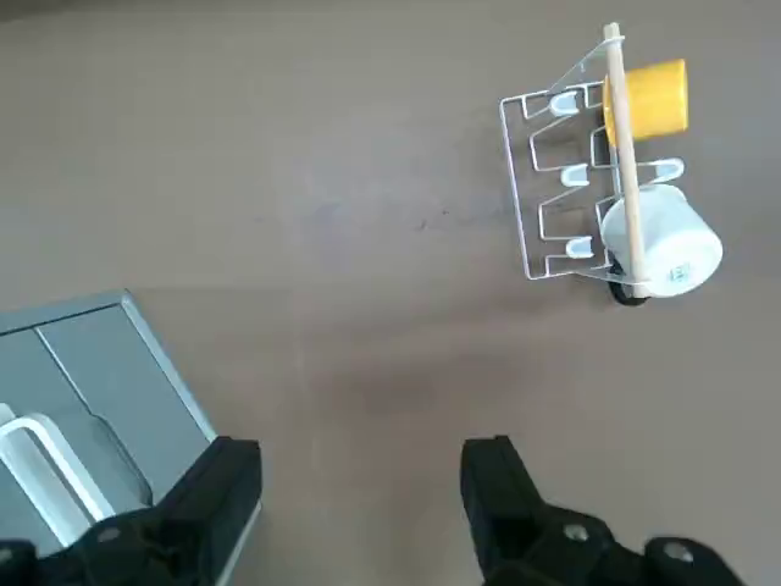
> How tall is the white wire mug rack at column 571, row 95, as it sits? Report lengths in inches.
7.0
